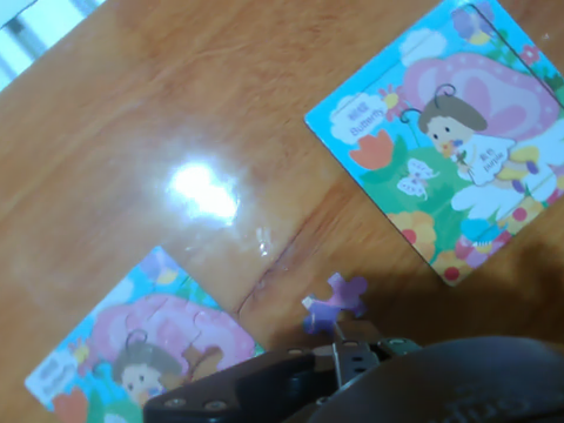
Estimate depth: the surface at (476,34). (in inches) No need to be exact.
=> 14 in
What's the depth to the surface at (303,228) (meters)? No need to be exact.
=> 0.35 m
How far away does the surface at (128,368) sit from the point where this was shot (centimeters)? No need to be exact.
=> 34 cm
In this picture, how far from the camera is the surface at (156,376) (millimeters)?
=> 338 mm
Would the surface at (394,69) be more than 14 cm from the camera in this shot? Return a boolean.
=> true
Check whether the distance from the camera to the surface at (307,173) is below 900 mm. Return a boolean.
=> true
